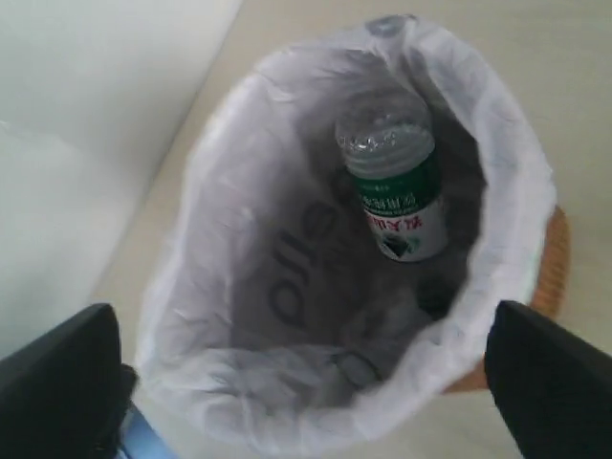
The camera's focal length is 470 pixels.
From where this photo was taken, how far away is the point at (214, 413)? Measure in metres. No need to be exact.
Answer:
I'd say 0.27 metres.
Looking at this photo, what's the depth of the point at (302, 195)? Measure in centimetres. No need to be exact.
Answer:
Looks like 42 centimetres.
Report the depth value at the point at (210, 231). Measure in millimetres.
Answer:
Close to 362 millimetres.
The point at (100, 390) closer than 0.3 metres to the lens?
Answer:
yes
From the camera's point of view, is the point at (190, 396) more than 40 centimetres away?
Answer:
no
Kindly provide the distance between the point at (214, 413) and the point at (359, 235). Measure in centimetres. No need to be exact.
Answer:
Looks like 22 centimetres.
